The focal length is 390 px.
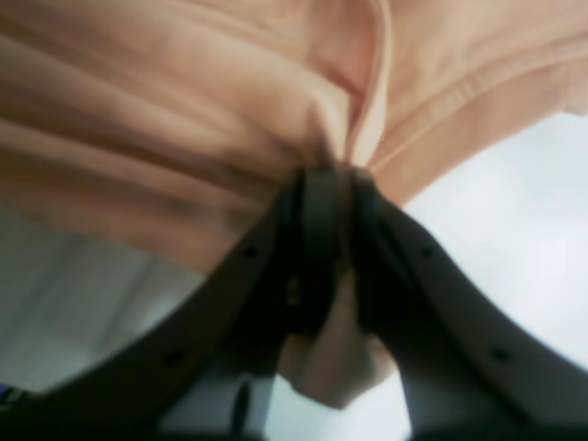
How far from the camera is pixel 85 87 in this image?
130 mm

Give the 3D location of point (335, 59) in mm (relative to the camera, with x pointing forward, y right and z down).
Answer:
(129, 14, -54)

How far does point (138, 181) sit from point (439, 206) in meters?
0.113

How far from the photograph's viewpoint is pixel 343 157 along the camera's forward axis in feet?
0.414

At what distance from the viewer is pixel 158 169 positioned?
5.37 inches

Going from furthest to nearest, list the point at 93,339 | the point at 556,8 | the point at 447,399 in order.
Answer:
the point at 93,339 → the point at 556,8 → the point at 447,399

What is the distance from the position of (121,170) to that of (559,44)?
15.6 centimetres

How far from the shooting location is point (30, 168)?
139mm

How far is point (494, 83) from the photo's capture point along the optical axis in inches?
5.06

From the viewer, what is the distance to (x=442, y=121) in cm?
13.2

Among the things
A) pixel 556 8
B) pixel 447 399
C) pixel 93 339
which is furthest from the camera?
pixel 93 339

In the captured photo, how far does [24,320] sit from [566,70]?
227 mm

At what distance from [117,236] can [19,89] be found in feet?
0.179

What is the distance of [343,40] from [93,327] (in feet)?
0.479

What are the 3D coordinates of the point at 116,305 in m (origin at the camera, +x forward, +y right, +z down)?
(0.160, -0.067, 0.033)

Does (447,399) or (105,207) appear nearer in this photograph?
(447,399)

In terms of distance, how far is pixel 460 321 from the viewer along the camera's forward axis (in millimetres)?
62

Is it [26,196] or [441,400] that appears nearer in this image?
[441,400]

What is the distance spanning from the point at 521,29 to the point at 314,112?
77mm

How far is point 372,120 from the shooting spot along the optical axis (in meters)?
0.127

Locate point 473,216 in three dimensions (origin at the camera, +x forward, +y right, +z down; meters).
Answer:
(0.155, 0.075, -0.002)

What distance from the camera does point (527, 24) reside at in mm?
124
